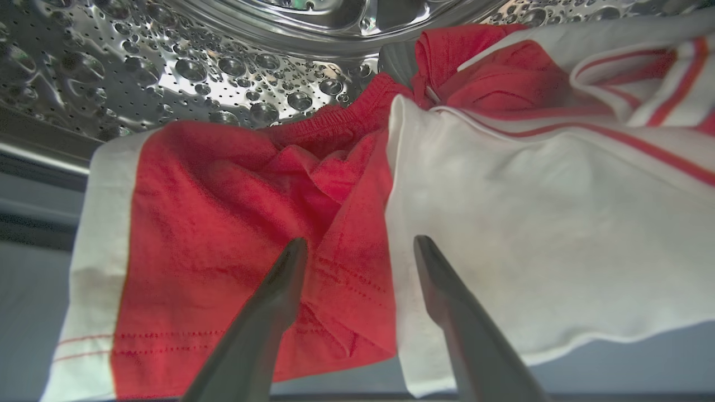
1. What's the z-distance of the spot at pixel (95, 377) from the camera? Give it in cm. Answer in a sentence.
In camera coordinates, the spot at pixel (95, 377) has a depth of 7.5cm.
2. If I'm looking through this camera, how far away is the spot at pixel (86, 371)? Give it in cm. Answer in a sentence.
The spot at pixel (86, 371) appears at a camera distance of 7.4cm.
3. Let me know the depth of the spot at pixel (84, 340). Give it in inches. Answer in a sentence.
Seen from the camera, the spot at pixel (84, 340) lies at a depth of 3.0in.
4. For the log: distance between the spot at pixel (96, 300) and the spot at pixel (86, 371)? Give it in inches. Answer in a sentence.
The spot at pixel (96, 300) and the spot at pixel (86, 371) sit about 0.8in from each other.
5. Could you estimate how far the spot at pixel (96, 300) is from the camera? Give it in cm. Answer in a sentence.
From the lens, the spot at pixel (96, 300) is about 8.3cm away.
